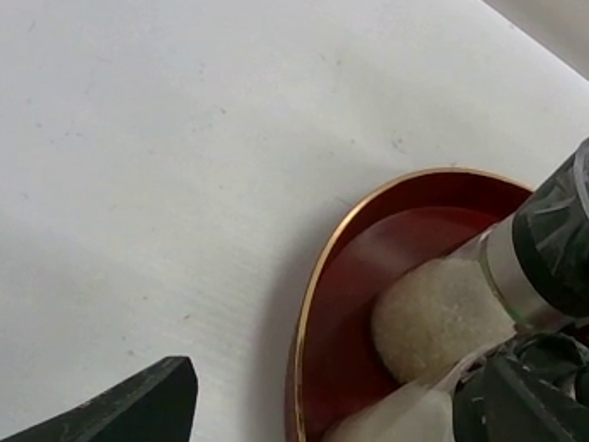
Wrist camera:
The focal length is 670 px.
Query: What's the distance from my viewpoint to the spot at pixel <17, 239>?
[A] 7.0 cm [B] 13.4 cm [C] 3.6 cm [D] 25.7 cm
Result: [D]
Query: I'd like to know the distance between the desk at pixel <29, 135> and the spot at pixel <533, 128>.
[A] 64.4 cm [B] 35.2 cm [C] 117.8 cm
Result: [B]
Query: From this vantage point, how far off is the desk at pixel <29, 135>?
[A] 14.5 cm [B] 28.2 cm [C] 55.0 cm [D] 107.2 cm
Result: [B]
Query: Could you check if the spot at pixel <110, 36> is closer to the camera than 15 cm?
[A] Yes [B] No
Result: [B]
Query: Estimate the distance that separates the spot at pixel <17, 239> and the spot at pixel <110, 36>.
[A] 11.9 cm [B] 7.6 cm
Result: [A]
Query: Please report the distance between the lens and the spot at pixel <115, 110>.
[A] 56.5 cm [B] 30.9 cm [C] 16.9 cm [D] 9.2 cm
Result: [B]
